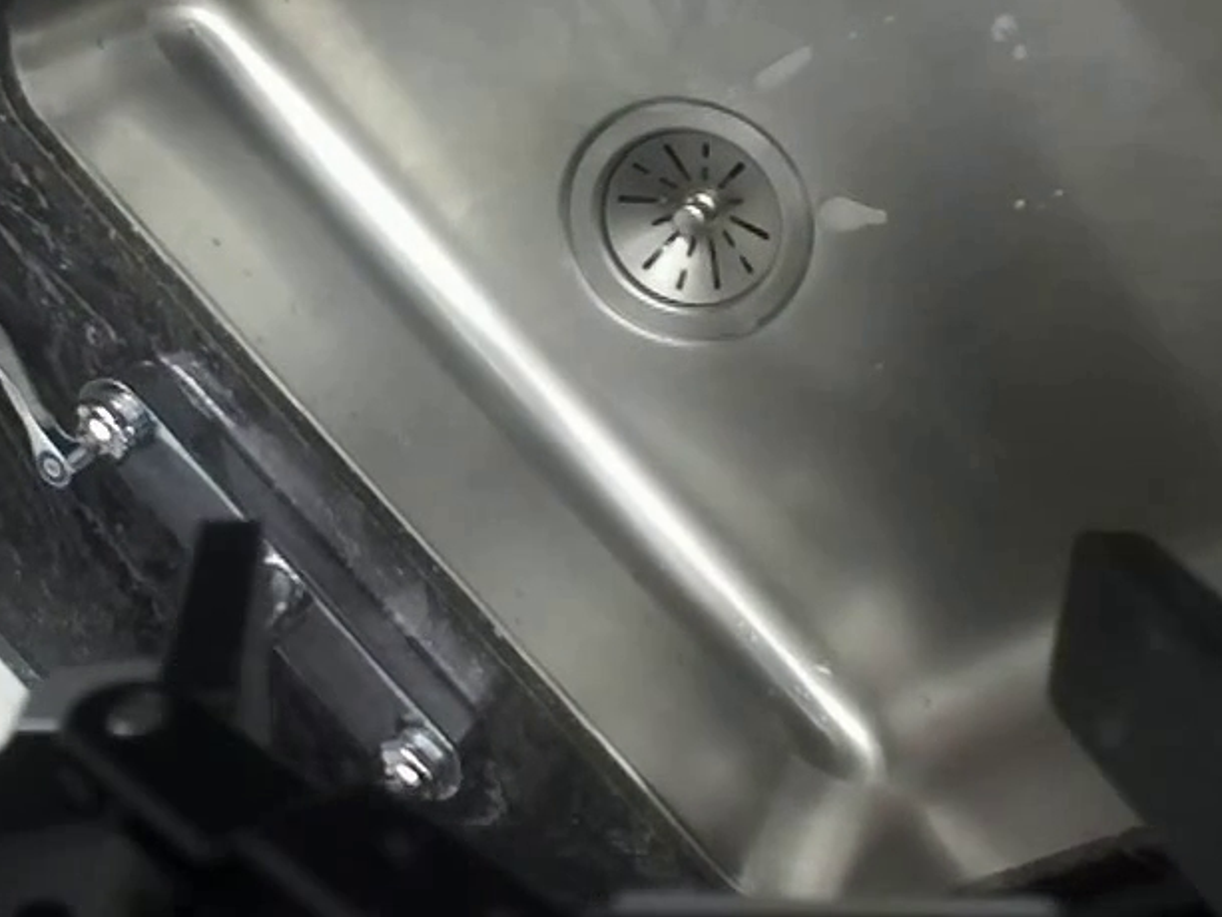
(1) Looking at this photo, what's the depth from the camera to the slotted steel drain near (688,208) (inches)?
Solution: 25.8
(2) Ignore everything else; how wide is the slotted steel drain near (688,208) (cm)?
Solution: 11.1
